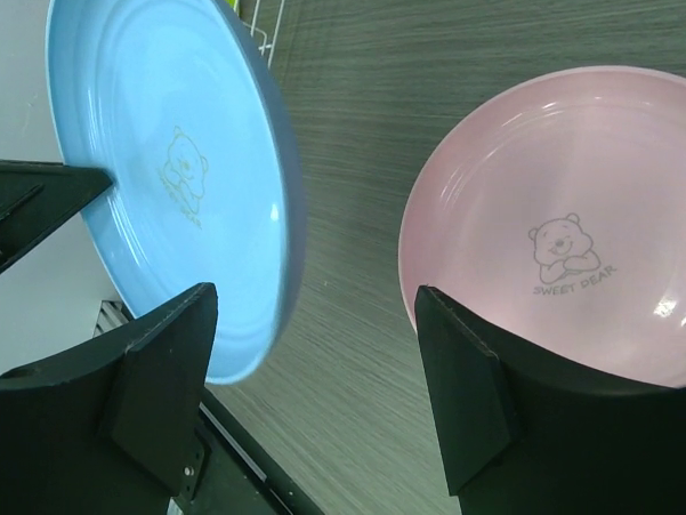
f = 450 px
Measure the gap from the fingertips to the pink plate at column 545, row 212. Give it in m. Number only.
0.189
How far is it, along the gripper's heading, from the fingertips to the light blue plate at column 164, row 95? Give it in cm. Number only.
10.6
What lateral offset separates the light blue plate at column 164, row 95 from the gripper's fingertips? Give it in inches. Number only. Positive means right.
-2.9
